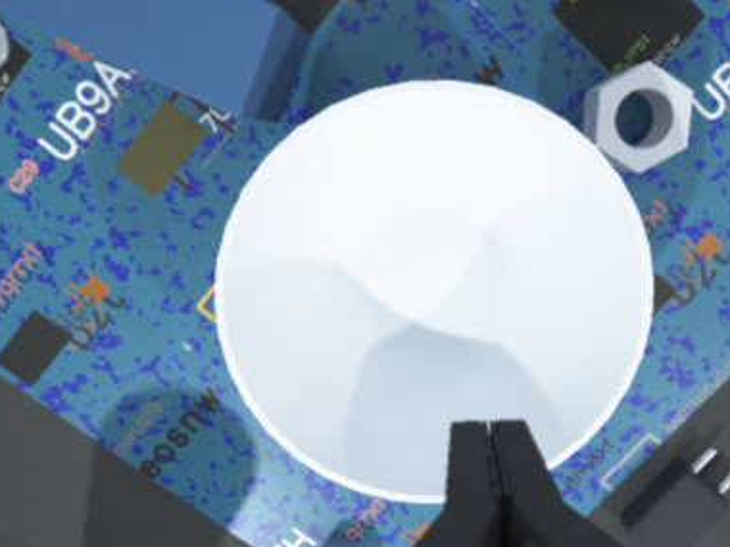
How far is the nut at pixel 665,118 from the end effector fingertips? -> 189mm
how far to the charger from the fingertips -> 222mm
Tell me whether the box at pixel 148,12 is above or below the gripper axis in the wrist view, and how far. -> 97mm up
